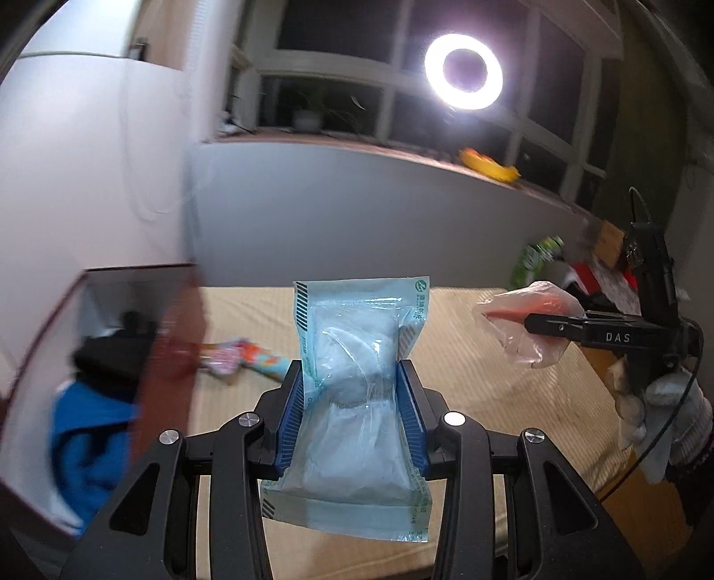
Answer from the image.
The distance from the camera to pixel (347, 127) exceeds that to pixel (488, 398) by 83 centimetres.
Relative to pixel (473, 358), pixel (254, 152) is further back by 22 centimetres.
The front-to-back separation from pixel (312, 338) back to pixel (310, 206) is 56 centimetres.
Seen from the camera, pixel (428, 217) lies at a depth of 75 centimetres.
